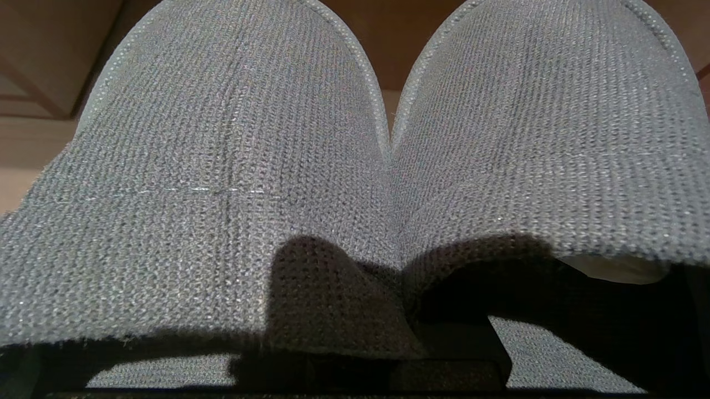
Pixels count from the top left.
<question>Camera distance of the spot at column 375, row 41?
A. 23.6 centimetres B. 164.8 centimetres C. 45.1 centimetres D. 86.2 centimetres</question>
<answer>D.</answer>
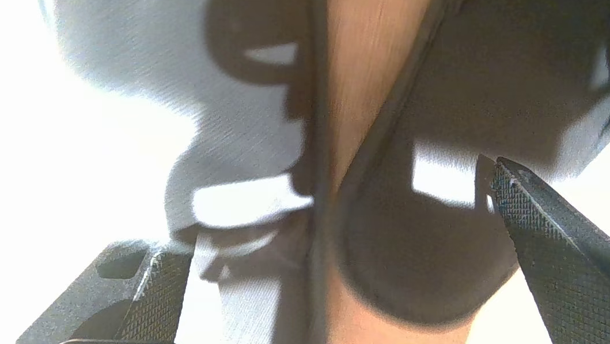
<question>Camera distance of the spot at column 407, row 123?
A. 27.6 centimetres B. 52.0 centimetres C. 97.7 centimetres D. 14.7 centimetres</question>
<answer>D.</answer>
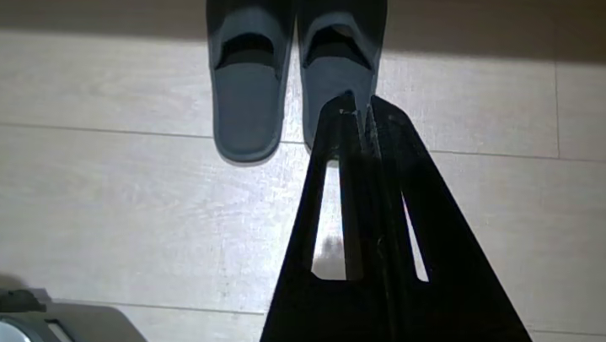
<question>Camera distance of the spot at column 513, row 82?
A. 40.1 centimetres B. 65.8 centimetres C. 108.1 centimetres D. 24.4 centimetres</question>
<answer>B.</answer>
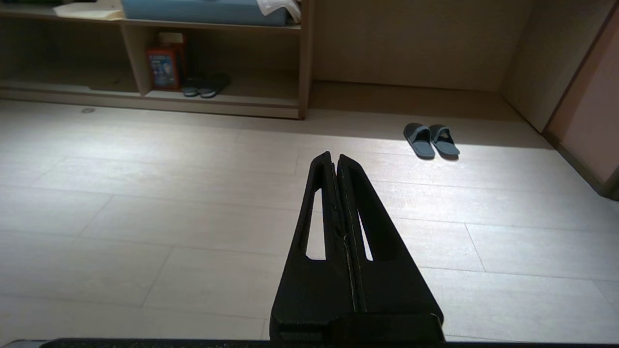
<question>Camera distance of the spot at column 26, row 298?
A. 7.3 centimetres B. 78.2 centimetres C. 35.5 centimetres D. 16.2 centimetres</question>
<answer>B.</answer>
